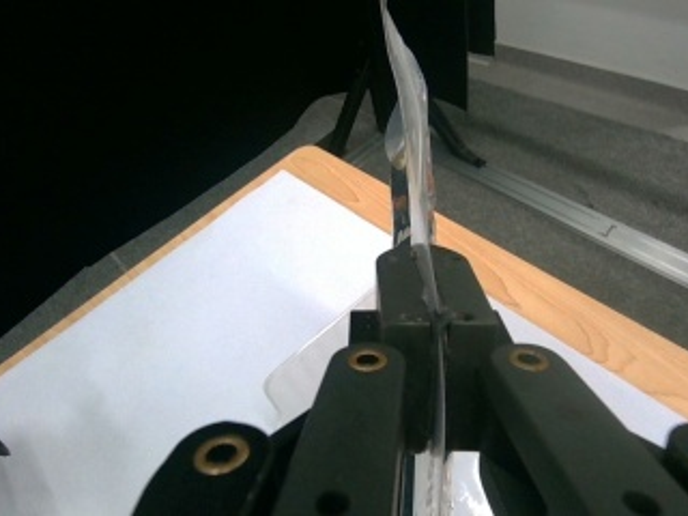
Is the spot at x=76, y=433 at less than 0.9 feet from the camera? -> no
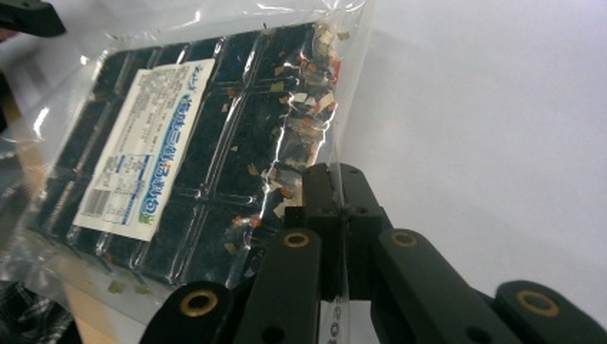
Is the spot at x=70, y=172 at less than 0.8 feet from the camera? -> yes
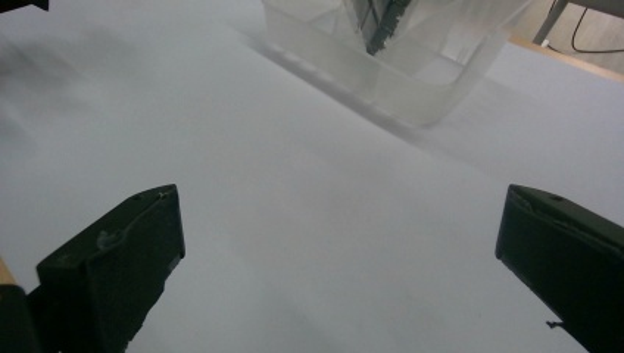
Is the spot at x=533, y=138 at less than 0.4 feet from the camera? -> no
